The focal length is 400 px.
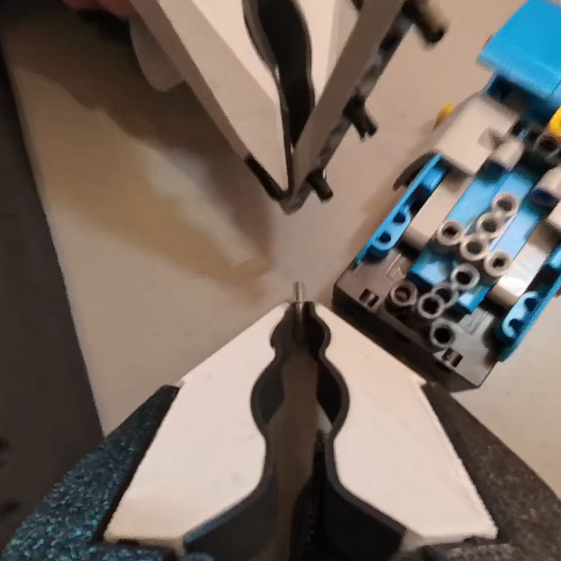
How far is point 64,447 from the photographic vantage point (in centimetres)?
13.9

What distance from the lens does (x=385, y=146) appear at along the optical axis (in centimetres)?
18.6

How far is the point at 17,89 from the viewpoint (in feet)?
0.70

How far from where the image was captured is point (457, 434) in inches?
2.94

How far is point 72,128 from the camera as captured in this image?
204mm

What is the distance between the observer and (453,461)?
6.8 centimetres

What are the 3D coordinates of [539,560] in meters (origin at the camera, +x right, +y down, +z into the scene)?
(0.039, 0.042, 0.051)

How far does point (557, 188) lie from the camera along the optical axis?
119 mm

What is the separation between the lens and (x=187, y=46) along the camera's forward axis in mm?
114

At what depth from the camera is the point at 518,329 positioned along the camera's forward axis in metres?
0.12
